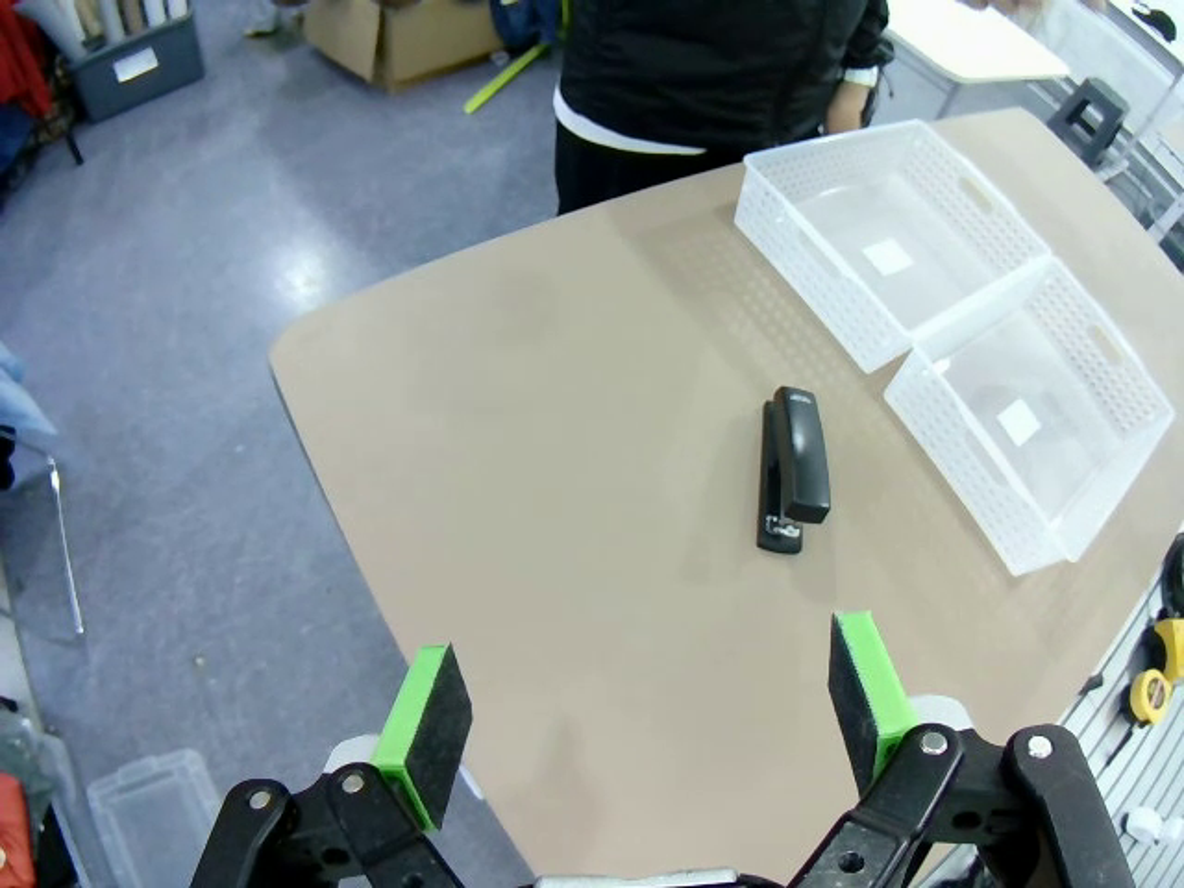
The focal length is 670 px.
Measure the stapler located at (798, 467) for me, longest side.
I'd put the stapler located at (798, 467) at 119 mm.
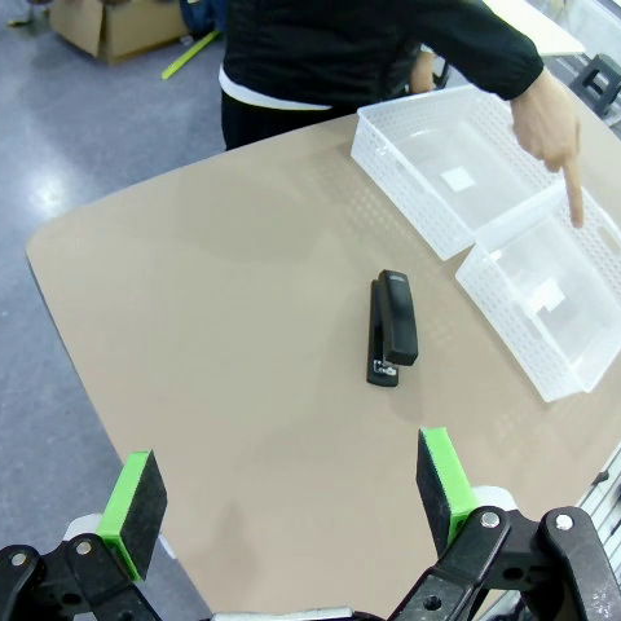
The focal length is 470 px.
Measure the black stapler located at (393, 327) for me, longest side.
I'd put the black stapler located at (393, 327) at 118 mm.
